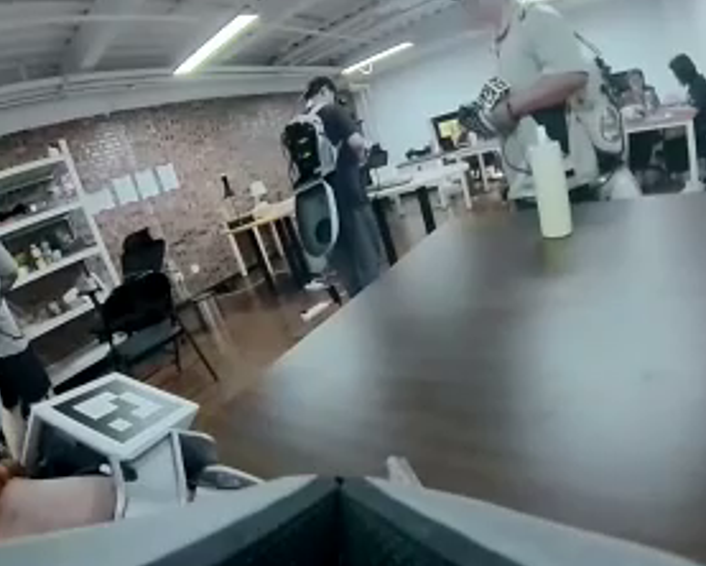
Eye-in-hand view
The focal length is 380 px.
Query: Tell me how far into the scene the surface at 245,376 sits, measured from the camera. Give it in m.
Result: Along the camera's viewing axis, the surface at 245,376 is 2.31 meters out.
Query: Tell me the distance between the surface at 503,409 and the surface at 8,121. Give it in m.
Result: The vector from the surface at 503,409 to the surface at 8,121 has a length of 4.64 meters.
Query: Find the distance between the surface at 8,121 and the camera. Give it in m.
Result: Judging by eye, the surface at 8,121 is 2.83 meters from the camera.
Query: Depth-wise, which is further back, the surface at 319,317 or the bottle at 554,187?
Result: Of the surface at 319,317 and the bottle at 554,187, the more remote from the camera is the surface at 319,317.
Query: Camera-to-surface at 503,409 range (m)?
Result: The camera depth at the surface at 503,409 is 0.34 meters.
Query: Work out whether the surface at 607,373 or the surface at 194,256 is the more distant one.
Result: Of the surface at 607,373 and the surface at 194,256, the one farther from the camera is the surface at 194,256.
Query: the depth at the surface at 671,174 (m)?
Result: The distance between the lens and the surface at 671,174 is 3.66 meters.
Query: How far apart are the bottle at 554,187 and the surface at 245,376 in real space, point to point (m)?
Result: In the real scene, the bottle at 554,187 and the surface at 245,376 are separated by 2.09 meters, point to point.
